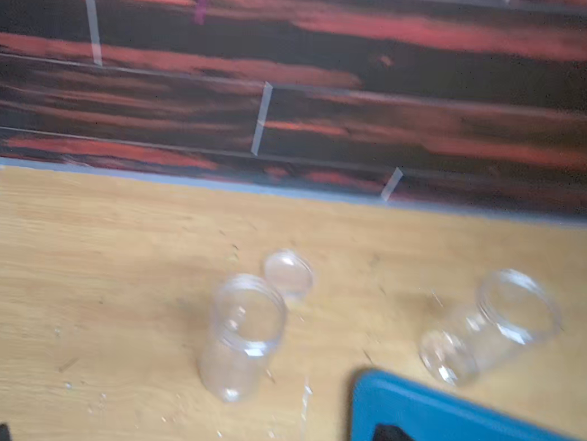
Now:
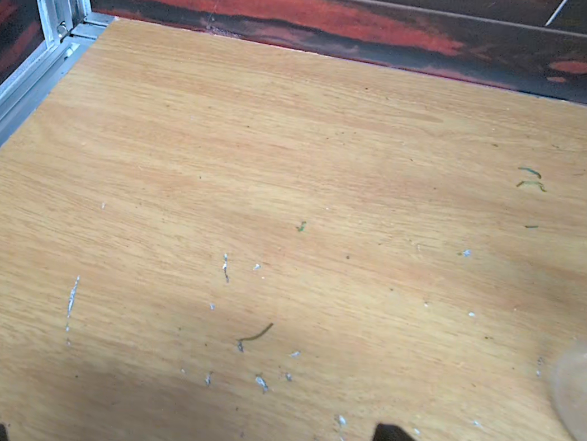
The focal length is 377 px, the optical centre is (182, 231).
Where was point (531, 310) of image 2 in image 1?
[207, 328]
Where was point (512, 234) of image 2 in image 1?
[212, 287]
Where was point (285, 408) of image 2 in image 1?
[78, 395]
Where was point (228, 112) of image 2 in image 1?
[71, 229]
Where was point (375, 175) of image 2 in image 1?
[149, 261]
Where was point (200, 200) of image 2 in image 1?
[48, 293]
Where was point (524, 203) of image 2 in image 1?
[225, 266]
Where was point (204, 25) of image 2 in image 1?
[64, 159]
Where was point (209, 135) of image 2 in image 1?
[58, 248]
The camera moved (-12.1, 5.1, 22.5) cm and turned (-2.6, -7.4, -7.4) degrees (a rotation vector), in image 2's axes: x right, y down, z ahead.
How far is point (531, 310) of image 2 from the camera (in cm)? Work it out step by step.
In image 1: (207, 328)
Lens distortion: small, but non-square pixels can throw off triangulation
Depth by eye ≈ 20.8 cm
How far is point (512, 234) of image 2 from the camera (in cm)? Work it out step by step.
In image 1: (212, 287)
Lens distortion: small
Without the rotation = (212, 287) rotated by (2.6, 7.4, 7.4) degrees = (255, 277)
Disparity in x = 255 - 512 = -257 px
Pixels from centre = 255 - 182 = 73 px
Depth = (focal length * move right - pixels from centre * move ahead) / disparity = (377 * (-12.1) - 73 * 22.5) / (-257) = (-4561.7 - 1642.5) / (-257) = -6204.2 / (-257) = 24.1 cm
